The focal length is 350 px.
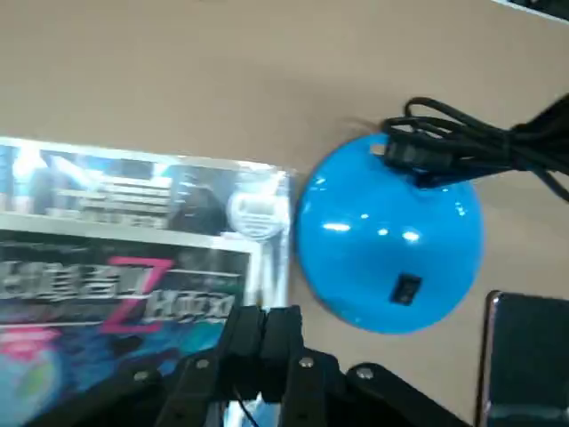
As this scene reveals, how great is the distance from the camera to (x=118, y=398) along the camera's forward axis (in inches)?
3.39

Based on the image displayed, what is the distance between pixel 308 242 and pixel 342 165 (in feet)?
0.18

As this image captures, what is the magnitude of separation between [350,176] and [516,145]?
0.335 ft

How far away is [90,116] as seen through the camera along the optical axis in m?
0.21

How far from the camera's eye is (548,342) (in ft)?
0.85

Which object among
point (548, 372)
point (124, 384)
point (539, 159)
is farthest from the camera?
point (548, 372)

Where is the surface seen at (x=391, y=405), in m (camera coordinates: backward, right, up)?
(-0.084, 0.026, -0.046)

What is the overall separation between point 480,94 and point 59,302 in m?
0.31

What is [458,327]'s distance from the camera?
0.25 metres

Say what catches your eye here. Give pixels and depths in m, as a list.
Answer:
- switch [406,288]: 0.208 m
- lamp [382,241]: 0.235 m
- magazine [116,268]: 0.181 m

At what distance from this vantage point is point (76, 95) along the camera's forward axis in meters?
0.21

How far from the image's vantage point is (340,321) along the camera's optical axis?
0.23 m

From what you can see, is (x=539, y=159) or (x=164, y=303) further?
(x=164, y=303)

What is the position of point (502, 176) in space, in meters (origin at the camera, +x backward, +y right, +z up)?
(-0.267, 0.168, 0.032)

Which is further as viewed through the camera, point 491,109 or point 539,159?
point 491,109

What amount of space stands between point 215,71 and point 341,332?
19.4 cm

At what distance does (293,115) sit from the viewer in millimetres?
235

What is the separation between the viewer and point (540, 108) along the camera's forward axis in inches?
10.88
